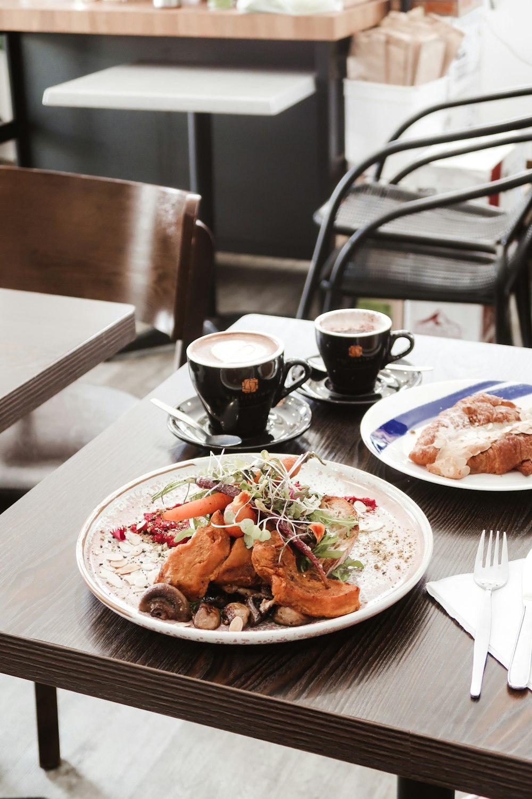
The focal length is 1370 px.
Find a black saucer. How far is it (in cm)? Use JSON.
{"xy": [378, 392], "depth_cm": 145.2}
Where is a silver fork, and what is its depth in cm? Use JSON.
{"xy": [489, 583], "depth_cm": 109.6}
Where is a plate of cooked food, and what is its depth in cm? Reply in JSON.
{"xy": [254, 549], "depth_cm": 106.8}
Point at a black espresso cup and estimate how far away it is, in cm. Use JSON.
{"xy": [241, 380], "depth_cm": 131.7}
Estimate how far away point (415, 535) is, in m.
1.140
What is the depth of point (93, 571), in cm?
109.8
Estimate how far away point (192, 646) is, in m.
1.041
